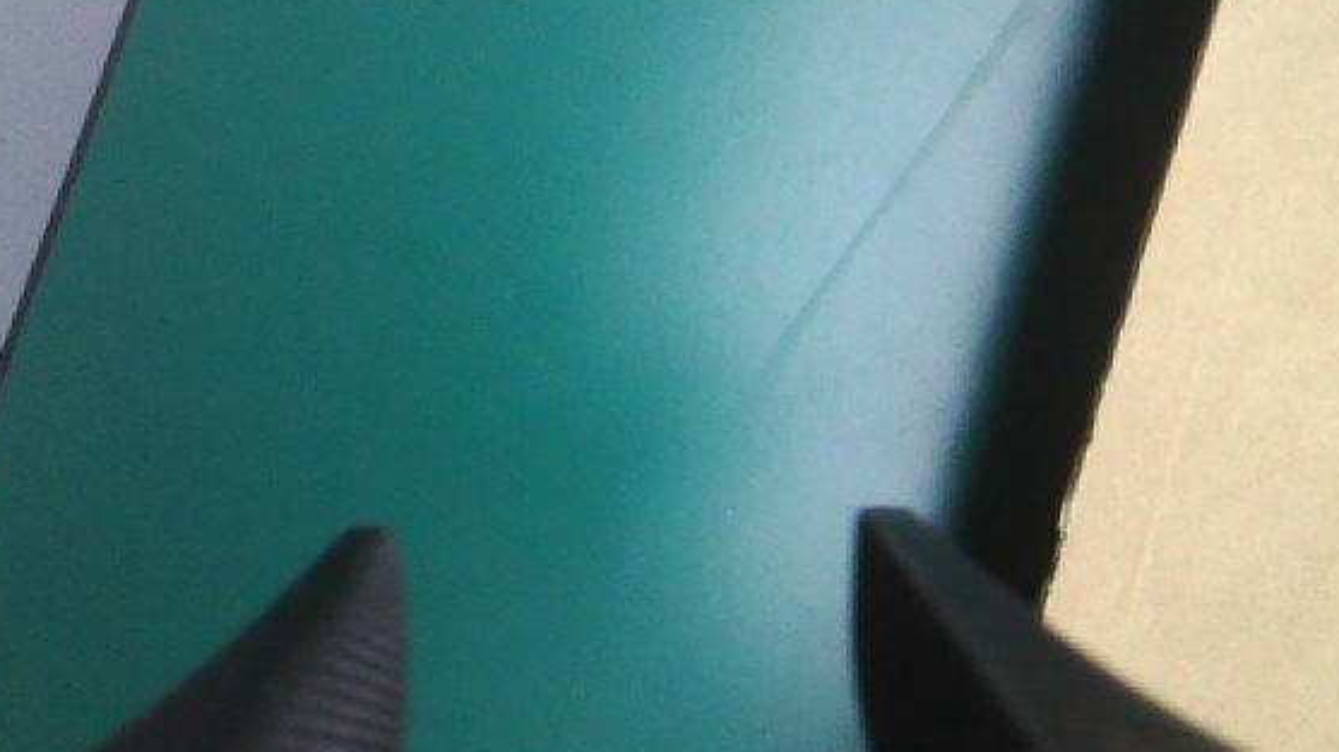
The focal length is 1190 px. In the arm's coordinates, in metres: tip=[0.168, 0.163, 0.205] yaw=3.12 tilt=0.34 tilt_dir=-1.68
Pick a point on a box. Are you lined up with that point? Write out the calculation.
Box: at (1277, 332)
Going straight down, the gripper lands at: (603, 417)
Error right in the picture: about 0.140 m
Error up in the picture: about 0.016 m
Picture right, in the arm's axes = (cos(yaw), sin(yaw)) = (cos(3.12), sin(3.12)) = (-1.000, 0.022)
Picture up, in the arm's axes = (-sin(yaw), cos(yaw)) = (-0.022, -1.000)
Move = error right * picture right + error up * picture up = 0.140 * (-1.000, 0.022) + 0.016 * (-0.022, -1.000) = (-0.140, -0.013) m
Goal = tip + move = (0.168, 0.163) + (-0.140, -0.013) = (0.028, 0.150) m
Distance to move = sqrt((-0.140)^2 + (-0.013)^2) = 0.141 m
Lined up (within 0.02 m)? 0.141 >= 0.02, so no
